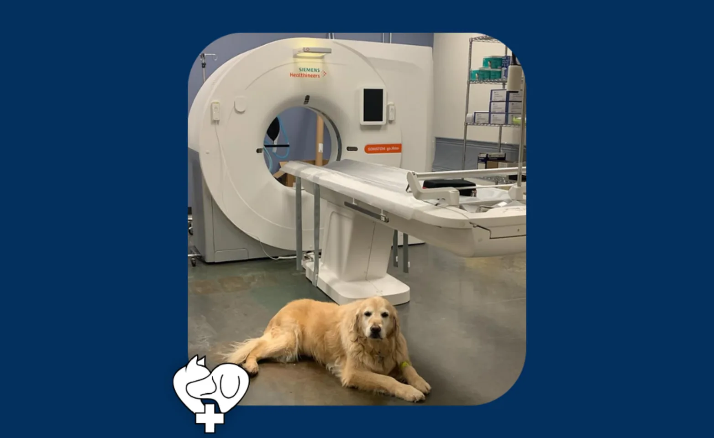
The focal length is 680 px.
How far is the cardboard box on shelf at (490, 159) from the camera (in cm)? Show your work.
Edge pixels: (477, 161), (505, 160)
Real size ≈ 13.0 cm
Size in pixels = sqrt((505 - 477)^2 + (161 - 160)^2) = 28 px
Distance = focal length * real size / size in pixels = 680 * 13.0 / 28 = 315.7 cm
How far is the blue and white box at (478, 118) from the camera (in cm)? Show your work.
Edge pixels: (465, 118), (489, 117)
Real size ≈ 12.2 cm
Size in pixels = sqrt((489 - 465)^2 + (118 - 117)^2) = 24 px
Distance = focal length * real size / size in pixels = 680 * 12.2 / 24 = 345.7 cm
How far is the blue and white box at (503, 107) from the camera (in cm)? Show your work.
Edge pixels: (489, 107), (522, 107)
Real size ≈ 16.2 cm
Size in pixels = 522 - 489 = 33 px
Distance = focal length * real size / size in pixels = 680 * 16.2 / 33 = 333.8 cm
